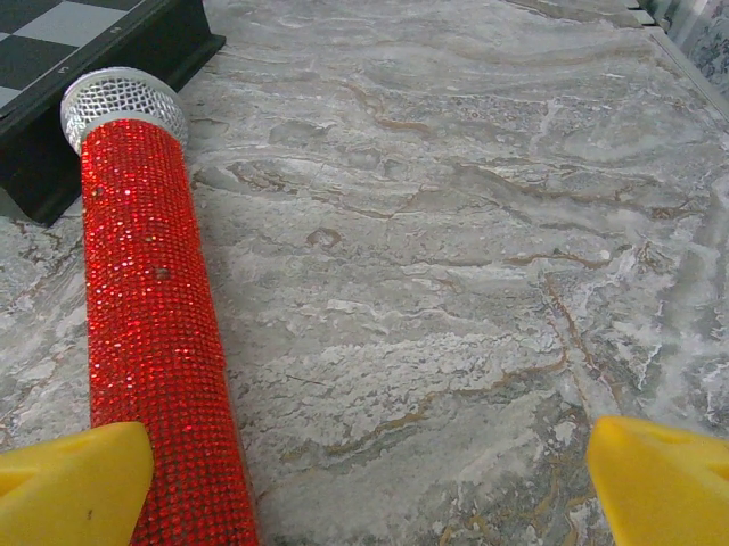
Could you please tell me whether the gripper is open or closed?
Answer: It is open.
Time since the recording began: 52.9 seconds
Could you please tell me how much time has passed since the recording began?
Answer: 52.9 seconds
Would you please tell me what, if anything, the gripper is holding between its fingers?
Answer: The gripper is not holding anything between its fingers.
Which object, the red glittery tube at (x=149, y=320) or pixel (x=128, y=184), has more distance to the camera?
Answer: Pixel (x=128, y=184).
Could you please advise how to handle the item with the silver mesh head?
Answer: Please grasp it gently around its handle, taking care not to scrape off the sparkly covering or press on the mesh.
